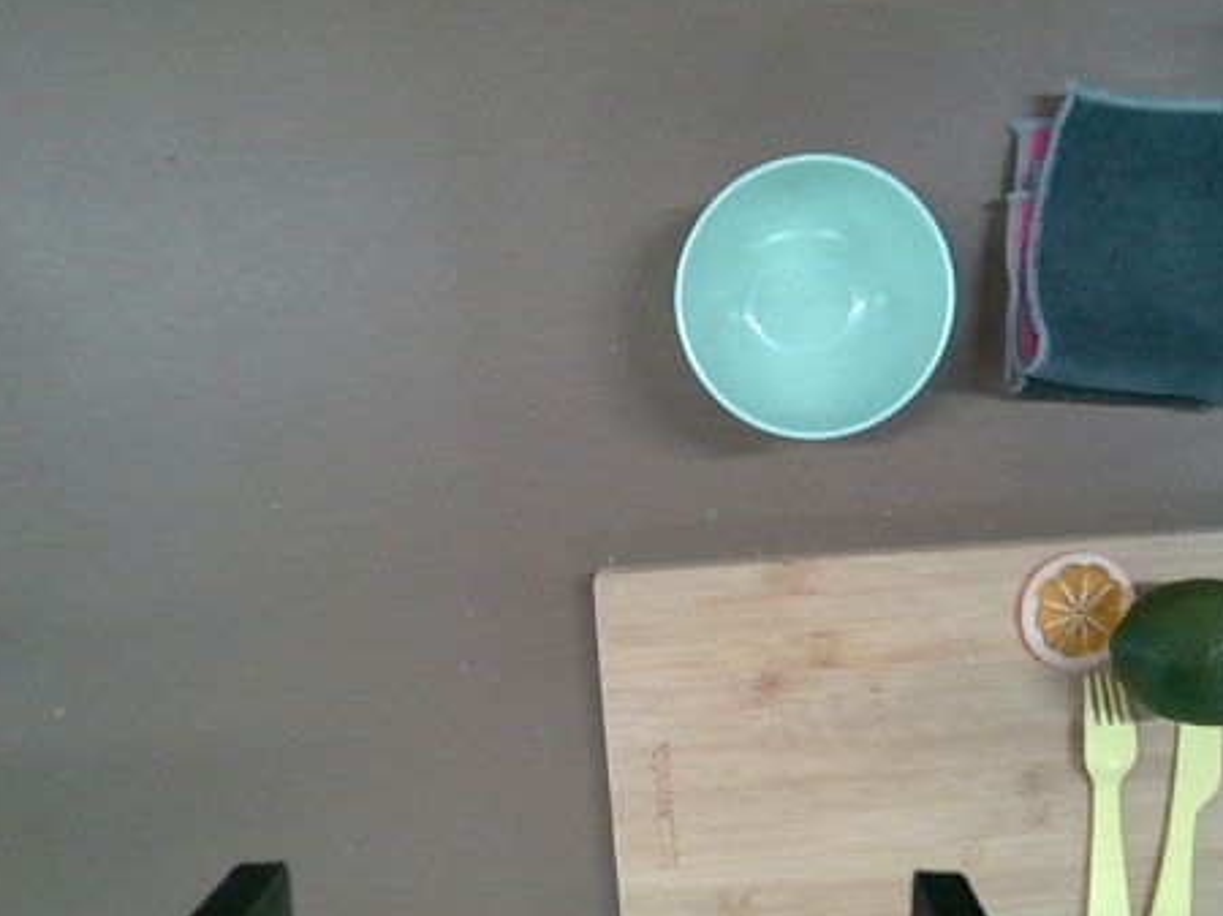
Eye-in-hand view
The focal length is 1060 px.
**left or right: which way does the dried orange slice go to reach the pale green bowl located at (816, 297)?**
left

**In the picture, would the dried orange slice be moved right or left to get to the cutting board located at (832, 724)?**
left

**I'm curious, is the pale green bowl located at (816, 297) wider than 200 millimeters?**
nope

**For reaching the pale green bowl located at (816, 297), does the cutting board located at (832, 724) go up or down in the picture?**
up

